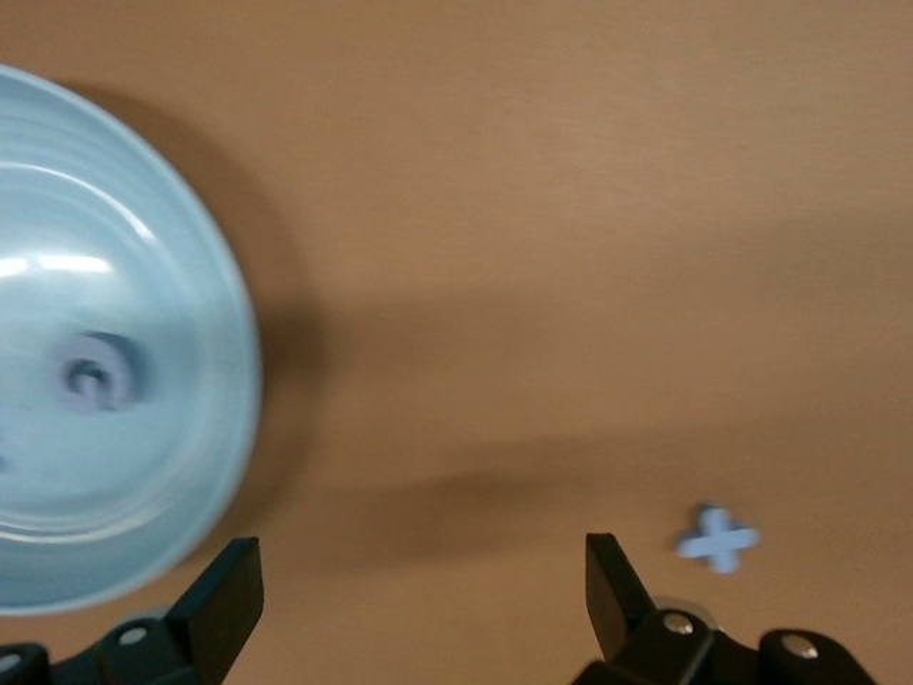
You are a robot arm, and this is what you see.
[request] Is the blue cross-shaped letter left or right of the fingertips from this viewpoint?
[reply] right
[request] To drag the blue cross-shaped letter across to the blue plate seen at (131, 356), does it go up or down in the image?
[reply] up
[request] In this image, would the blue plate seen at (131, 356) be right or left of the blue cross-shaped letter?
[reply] left
